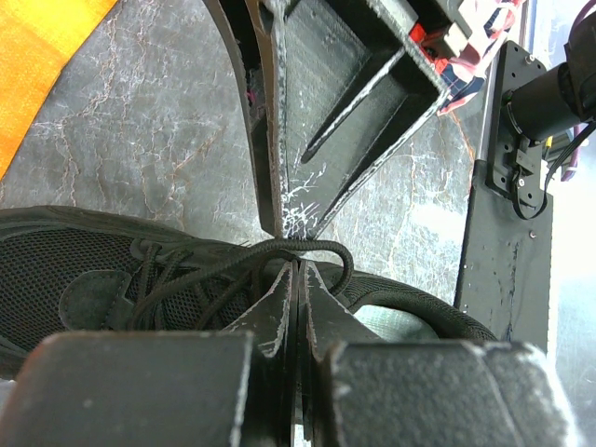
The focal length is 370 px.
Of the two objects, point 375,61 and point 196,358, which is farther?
point 375,61

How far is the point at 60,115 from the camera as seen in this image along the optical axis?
8.83 inches

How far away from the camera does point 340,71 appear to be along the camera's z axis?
0.402 ft

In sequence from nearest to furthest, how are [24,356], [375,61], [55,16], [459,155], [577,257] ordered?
[375,61], [24,356], [55,16], [459,155], [577,257]

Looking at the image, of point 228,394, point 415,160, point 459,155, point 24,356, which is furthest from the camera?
point 459,155

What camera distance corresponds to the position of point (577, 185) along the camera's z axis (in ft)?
1.424

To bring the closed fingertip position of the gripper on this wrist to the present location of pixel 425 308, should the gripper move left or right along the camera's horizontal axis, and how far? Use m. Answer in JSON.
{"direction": "right", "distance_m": 0.066}

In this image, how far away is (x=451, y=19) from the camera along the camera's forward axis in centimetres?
11.7

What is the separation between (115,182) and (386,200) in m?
0.209

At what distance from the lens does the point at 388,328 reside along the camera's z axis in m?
0.225

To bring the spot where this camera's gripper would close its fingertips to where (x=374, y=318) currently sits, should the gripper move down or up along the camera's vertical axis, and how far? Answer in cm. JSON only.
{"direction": "down", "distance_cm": 3.9}

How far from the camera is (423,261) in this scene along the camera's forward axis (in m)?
0.316

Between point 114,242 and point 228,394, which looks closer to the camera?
point 228,394

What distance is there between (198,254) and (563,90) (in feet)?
1.218

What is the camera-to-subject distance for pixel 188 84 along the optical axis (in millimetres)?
263

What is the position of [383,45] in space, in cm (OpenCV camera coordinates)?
(2.6, -5.9, 11.9)

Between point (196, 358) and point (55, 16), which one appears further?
point (55, 16)

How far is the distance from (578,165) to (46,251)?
54.1cm

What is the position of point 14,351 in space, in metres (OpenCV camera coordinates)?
(-0.118, 0.052, 0.148)

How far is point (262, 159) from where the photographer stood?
15.0 cm

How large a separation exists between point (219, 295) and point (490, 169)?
32.7 centimetres

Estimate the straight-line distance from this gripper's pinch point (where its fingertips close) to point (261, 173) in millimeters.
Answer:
43

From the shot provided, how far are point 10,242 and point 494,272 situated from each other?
0.365 meters

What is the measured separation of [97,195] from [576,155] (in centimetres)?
51.3

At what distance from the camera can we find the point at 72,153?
0.730ft

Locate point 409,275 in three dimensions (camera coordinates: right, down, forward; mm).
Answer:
(89, 42, 307)

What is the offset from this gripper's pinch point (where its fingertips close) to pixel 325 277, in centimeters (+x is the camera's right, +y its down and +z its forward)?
(1.2, 0.5, 1.6)
